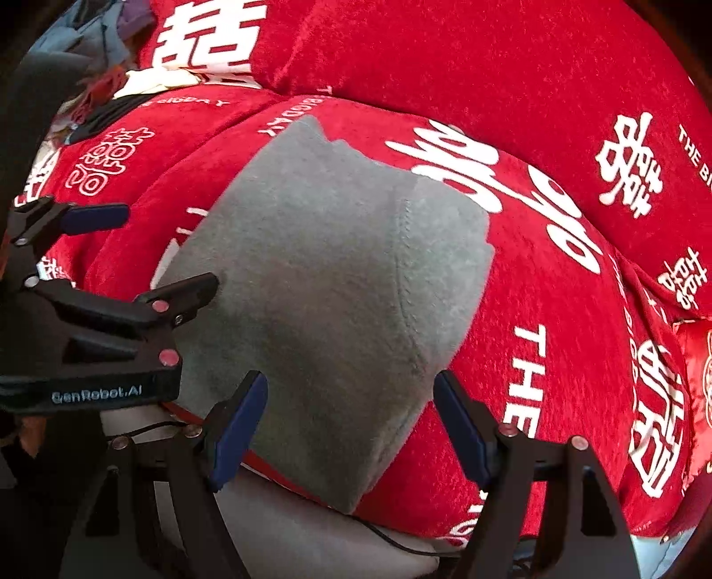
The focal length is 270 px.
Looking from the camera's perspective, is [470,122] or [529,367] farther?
[470,122]

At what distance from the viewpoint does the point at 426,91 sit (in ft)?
1.047

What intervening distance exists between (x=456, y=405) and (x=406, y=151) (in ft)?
1.053

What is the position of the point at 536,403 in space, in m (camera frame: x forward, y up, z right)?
(0.176, -0.084, 0.153)

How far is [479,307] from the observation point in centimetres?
20.7

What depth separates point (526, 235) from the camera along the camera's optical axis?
25.9 centimetres

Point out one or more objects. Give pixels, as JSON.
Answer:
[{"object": "garment", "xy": [329, 267]}, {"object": "thin black cable", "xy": [392, 541]}]

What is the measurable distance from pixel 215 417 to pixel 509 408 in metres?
0.198

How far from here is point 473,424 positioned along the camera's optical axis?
0.250ft

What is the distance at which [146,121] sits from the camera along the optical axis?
32.2 centimetres

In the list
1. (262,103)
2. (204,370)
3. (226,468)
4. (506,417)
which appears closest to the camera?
(226,468)

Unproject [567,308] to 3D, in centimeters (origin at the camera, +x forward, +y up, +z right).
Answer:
(21.8, -0.8, 22.6)

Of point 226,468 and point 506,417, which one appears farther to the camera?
point 506,417

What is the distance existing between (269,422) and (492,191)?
33.9 cm

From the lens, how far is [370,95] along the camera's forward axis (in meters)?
0.365

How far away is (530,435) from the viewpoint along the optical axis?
0.166 meters

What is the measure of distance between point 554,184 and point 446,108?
0.698 ft

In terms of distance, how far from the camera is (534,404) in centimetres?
17.5
